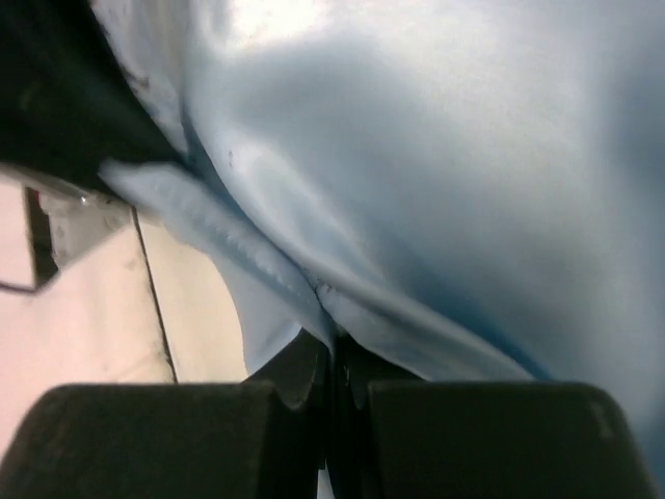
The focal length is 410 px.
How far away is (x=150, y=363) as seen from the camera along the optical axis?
12.12 inches

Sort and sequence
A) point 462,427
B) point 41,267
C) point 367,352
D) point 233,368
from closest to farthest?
point 462,427
point 367,352
point 233,368
point 41,267

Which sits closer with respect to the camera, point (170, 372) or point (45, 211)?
point (170, 372)

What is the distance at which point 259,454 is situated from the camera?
0.109ft

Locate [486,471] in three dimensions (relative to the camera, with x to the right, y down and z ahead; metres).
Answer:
(0.011, 0.016, 0.030)

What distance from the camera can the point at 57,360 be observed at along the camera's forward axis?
0.342m

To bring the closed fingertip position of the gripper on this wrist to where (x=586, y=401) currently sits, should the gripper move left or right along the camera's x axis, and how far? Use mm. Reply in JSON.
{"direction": "right", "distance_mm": 22}

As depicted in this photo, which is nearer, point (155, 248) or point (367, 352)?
point (367, 352)

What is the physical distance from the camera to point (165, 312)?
12.60 inches

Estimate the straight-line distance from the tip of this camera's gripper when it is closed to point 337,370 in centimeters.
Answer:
5.0

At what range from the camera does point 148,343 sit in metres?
0.314

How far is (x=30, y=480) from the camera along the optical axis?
29 millimetres

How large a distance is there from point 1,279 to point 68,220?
95 millimetres

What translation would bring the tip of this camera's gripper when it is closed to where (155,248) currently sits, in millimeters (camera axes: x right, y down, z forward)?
(-153, -26, 198)

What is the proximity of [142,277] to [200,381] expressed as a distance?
0.338 ft

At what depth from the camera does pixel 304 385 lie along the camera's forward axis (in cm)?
7.8

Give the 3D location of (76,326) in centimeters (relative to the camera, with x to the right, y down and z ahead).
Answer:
(-22.4, 6.4, 34.7)

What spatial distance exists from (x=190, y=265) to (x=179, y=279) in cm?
1.4

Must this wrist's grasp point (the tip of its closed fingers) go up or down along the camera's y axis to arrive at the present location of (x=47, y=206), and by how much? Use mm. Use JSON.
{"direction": "up", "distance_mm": 70}

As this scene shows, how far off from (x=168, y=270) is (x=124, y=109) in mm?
265

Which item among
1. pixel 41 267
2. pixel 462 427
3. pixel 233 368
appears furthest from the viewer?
pixel 41 267

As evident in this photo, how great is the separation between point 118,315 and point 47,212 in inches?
6.72

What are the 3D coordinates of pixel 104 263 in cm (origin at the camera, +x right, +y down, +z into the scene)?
(-20.7, 1.0, 35.9)

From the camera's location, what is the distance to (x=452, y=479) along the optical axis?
2.9 centimetres

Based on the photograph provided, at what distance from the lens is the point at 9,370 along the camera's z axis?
35.9 centimetres

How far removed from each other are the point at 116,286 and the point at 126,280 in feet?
0.035

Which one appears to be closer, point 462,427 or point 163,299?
point 462,427
